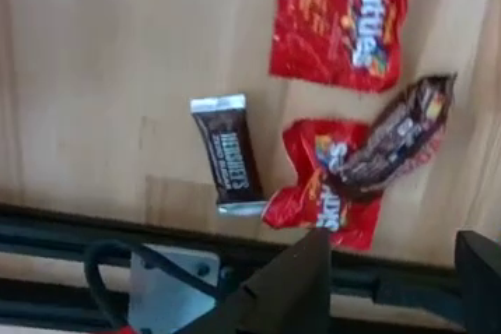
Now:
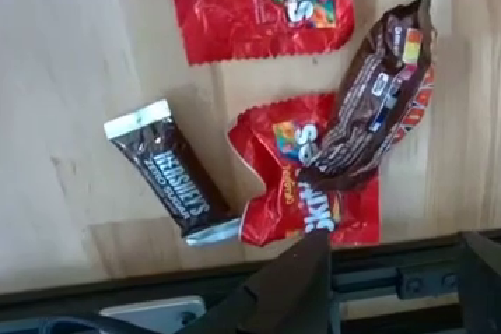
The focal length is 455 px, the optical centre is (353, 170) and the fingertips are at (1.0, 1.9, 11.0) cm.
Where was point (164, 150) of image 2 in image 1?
[230, 131]
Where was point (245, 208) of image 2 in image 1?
[274, 194]
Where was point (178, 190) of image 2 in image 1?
[229, 165]
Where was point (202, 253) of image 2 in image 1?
[226, 222]
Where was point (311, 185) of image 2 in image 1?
[331, 189]
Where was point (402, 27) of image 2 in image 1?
[432, 90]
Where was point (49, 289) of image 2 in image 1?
[98, 219]
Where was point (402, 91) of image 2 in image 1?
[420, 136]
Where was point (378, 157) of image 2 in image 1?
[389, 180]
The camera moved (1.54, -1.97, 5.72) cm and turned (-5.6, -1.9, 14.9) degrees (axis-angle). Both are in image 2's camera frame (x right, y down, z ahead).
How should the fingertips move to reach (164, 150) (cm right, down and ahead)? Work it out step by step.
Same point in image 1: (230, 131)
Lens distortion: small
Corrected for the turn = (230, 131) rotated by (5.6, 1.9, -14.9) degrees = (233, 118)
Shift in x = 233 - 164 = 69 px
Pixels from centre = 233 - 353 = -120 px
Depth = (focal length * move right - pixels from centre * move ahead) / shift = (455 * 1.54 - (-120) * 5.72) / 69 = (700.7 - (-686.4)) / 69 = 1387.1 / 69 = 20.1 cm
Right of the camera = (x - centre x) * depth / focal length = (164 - 353) * 20.1 / 455 = -8.3 cm
Down from the camera = (y - centre y) * depth / focal length = (150 - 170) * 20.1 / 455 = -0.9 cm
From the fingertips = (right, down, depth) - fingertips = (-8.3, -0.9, 20.1) - (1.0, 1.9, 11.0) = (-9.3, -2.8, 9.1) cm
Between the fingers? no
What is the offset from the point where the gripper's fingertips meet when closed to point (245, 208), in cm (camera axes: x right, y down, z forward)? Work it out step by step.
Same point in image 1: (274, 194)
Lens distortion: small
Corrected for the turn = (274, 194) rotated by (5.6, 1.9, -14.9) degrees = (292, 167)
Shift in x = 292 - 245 = 47 px
Pixels from centre = 292 - 353 = -61 px
Depth = (focal length * move right - pixels from centre * move ahead) / shift = (455 * 1.54 - (-61) * 5.72) / 47 = (700.7 - (-348.92)) / 47 = 1049.62 / 47 = 22.3 cm
Right of the camera = (x - centre x) * depth / focal length = (245 - 353) * 22.3 / 455 = -5.3 cm
Down from the camera = (y - centre y) * depth / focal length = (208 - 170) * 22.3 / 455 = 1.9 cm
From the fingertips = (right, down, depth) - fingertips = (-5.3, 1.9, 22.3) - (1.0, 1.9, 11.0) = (-6.3, 0.0, 11.3) cm
Between the fingers? no
